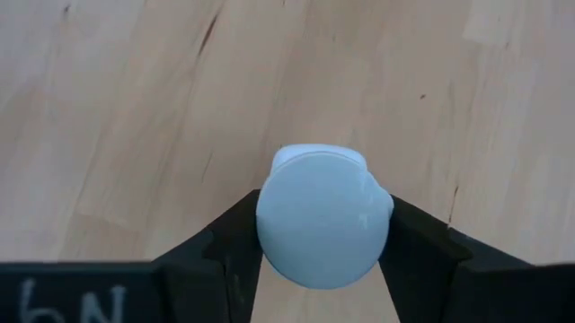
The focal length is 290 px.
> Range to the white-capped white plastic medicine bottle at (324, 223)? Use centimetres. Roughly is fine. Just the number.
8
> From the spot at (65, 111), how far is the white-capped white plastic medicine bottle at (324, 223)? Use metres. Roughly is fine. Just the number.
0.17
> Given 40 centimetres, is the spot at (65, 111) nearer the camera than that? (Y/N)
Y
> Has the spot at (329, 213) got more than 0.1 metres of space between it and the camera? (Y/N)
N
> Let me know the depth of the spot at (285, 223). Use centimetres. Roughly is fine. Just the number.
8
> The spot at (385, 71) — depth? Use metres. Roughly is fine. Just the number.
0.17
